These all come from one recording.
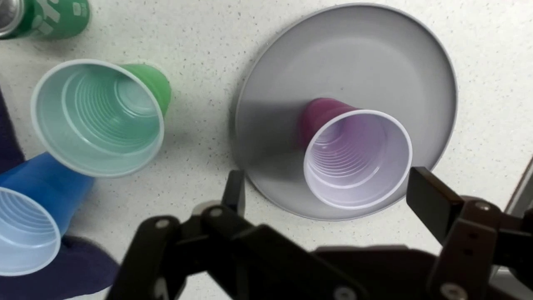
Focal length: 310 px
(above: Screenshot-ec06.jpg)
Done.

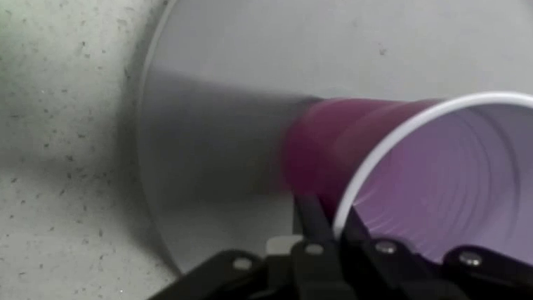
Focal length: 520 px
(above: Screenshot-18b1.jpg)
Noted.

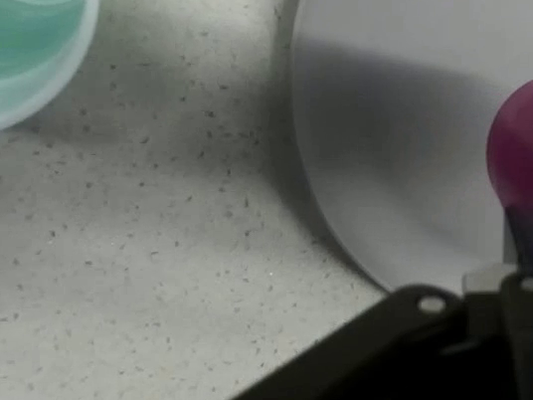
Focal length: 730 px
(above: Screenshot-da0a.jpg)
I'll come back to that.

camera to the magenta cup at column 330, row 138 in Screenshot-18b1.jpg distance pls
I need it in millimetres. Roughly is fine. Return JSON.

{"value_mm": 202}

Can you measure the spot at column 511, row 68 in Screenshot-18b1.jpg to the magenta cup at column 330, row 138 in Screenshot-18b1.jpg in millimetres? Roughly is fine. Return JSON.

{"value_mm": 146}

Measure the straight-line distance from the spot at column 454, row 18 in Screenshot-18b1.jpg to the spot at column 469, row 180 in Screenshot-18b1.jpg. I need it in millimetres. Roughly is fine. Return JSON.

{"value_mm": 98}

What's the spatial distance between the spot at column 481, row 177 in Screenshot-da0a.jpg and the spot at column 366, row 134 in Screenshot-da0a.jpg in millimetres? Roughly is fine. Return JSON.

{"value_mm": 60}

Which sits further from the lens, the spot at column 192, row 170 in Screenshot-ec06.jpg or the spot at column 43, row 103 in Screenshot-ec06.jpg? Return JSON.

{"value": "spot at column 192, row 170 in Screenshot-ec06.jpg"}

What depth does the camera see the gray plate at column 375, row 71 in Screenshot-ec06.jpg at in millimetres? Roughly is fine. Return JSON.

{"value_mm": 346}

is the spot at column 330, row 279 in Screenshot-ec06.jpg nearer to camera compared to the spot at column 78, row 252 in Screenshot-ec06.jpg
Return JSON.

{"value": true}

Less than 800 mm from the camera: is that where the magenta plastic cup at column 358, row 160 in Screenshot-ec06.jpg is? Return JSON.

{"value": true}

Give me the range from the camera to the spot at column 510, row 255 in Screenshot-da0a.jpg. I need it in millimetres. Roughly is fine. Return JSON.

{"value_mm": 146}

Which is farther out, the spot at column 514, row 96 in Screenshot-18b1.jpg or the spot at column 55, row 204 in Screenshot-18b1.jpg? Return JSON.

{"value": "spot at column 55, row 204 in Screenshot-18b1.jpg"}

